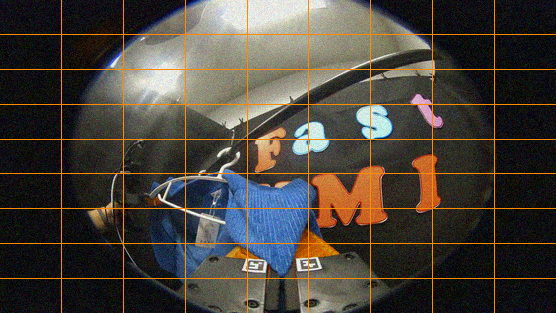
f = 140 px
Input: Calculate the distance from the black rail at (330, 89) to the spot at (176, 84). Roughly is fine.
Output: 266 centimetres
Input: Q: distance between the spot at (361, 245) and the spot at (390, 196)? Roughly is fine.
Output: 29 centimetres
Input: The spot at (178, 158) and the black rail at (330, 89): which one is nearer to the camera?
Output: The black rail at (330, 89)
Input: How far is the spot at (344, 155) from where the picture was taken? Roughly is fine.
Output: 65 centimetres
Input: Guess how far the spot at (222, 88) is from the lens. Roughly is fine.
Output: 192 centimetres
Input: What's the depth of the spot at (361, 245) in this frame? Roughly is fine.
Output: 44 centimetres
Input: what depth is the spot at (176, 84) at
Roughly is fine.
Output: 150 centimetres
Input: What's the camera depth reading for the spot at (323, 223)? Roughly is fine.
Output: 60 centimetres
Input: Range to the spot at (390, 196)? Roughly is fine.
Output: 45 centimetres
